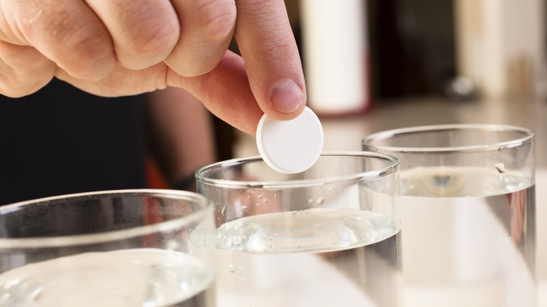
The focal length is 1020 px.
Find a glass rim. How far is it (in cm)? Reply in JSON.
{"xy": [296, 181], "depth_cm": 35.2}
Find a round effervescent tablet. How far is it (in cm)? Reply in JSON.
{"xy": [290, 141], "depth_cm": 39.6}
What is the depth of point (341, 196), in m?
0.363
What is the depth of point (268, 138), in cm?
39.4
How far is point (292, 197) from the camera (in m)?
0.358
